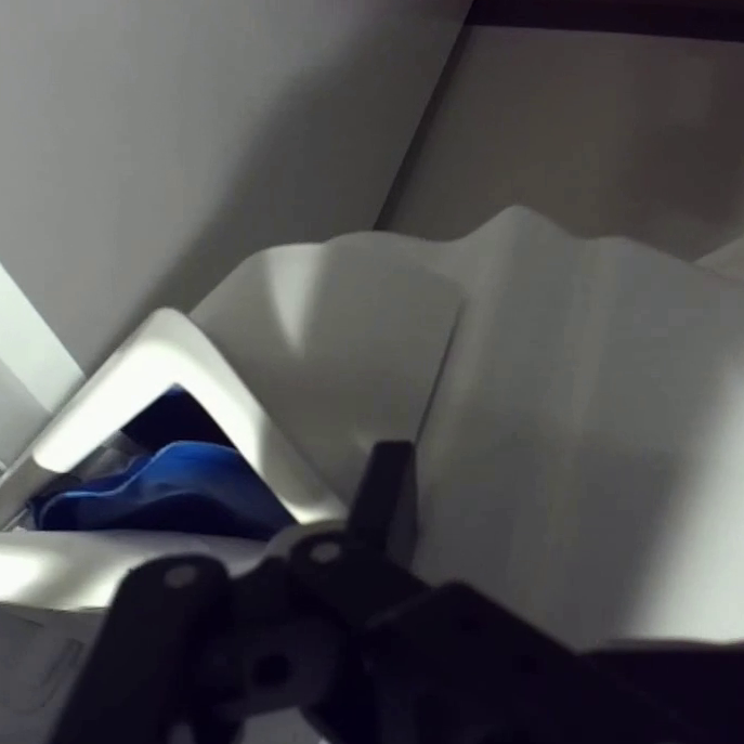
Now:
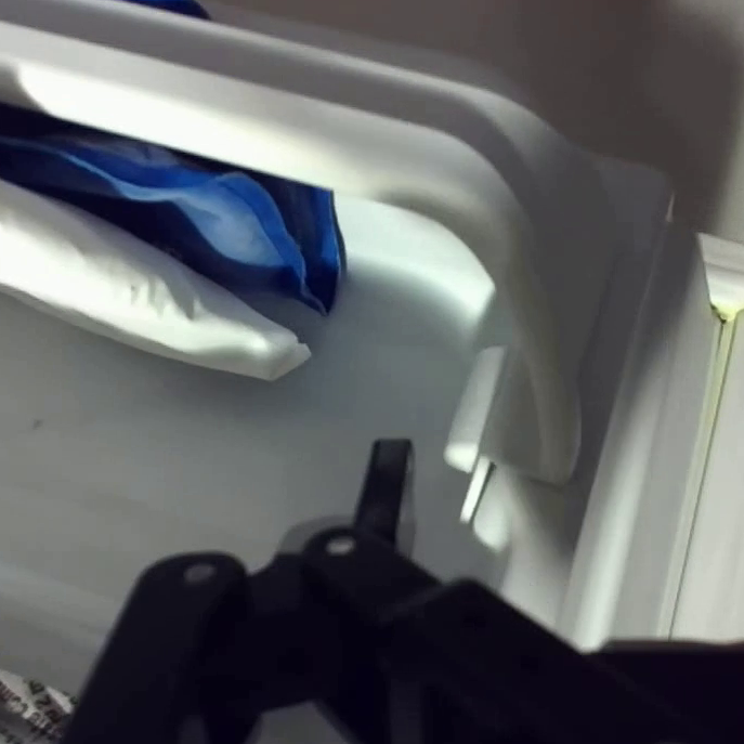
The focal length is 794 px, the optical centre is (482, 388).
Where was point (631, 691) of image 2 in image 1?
on the gripper
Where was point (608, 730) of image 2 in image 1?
on the gripper
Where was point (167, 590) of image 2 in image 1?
on the gripper
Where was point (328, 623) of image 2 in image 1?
on the gripper
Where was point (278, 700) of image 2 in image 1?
on the gripper
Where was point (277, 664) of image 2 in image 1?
on the gripper
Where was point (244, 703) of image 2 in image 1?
on the gripper
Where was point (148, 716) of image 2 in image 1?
on the gripper
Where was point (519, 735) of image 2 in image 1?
on the gripper
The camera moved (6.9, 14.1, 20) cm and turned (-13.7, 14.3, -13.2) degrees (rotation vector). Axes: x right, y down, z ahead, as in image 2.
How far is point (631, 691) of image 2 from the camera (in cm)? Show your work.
Same point in image 1: it moves with the camera, so can't triangulate
Depth ≈ 7.8 cm
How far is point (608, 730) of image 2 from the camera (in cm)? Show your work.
Same point in image 1: it moves with the camera, so can't triangulate
Depth ≈ 7.3 cm
